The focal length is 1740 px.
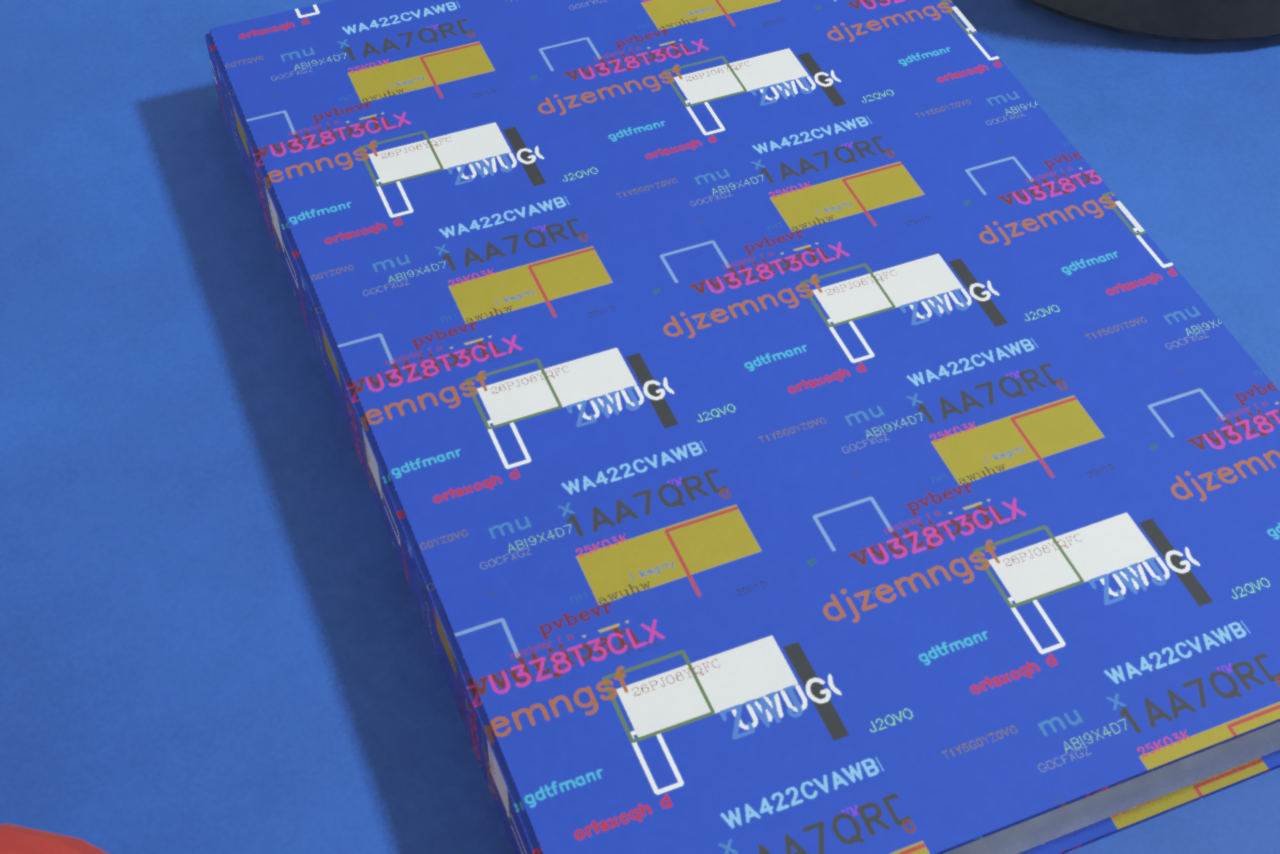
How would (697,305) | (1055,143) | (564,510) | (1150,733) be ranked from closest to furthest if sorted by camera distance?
(1150,733)
(564,510)
(697,305)
(1055,143)

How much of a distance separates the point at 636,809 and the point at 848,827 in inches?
1.04

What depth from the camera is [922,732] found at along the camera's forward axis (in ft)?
0.741

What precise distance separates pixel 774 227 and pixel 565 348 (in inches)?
1.70

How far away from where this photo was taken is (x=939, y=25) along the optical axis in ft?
1.048

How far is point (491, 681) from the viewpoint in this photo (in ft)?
0.753

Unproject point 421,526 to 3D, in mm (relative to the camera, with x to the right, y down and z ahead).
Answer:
(-31, 14, 245)

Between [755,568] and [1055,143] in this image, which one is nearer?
[755,568]

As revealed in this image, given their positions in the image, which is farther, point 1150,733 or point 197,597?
point 197,597

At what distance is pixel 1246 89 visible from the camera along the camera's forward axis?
0.337 metres

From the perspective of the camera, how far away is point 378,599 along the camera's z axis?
0.259 m

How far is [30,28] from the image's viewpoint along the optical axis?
0.342 m

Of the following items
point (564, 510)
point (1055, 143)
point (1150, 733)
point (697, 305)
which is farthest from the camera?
point (1055, 143)

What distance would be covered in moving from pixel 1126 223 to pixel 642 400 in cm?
8.9

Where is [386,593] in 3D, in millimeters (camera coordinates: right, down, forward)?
(-38, 25, 259)

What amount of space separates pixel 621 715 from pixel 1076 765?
2.31 inches

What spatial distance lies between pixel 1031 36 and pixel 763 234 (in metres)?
0.097

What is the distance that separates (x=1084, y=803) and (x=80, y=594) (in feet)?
0.480

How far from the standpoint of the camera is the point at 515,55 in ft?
1.023

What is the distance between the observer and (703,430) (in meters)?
0.257

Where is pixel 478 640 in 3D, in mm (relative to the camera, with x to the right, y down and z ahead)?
(-22, 29, 234)

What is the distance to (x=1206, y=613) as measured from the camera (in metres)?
0.239

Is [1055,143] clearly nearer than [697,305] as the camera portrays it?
No
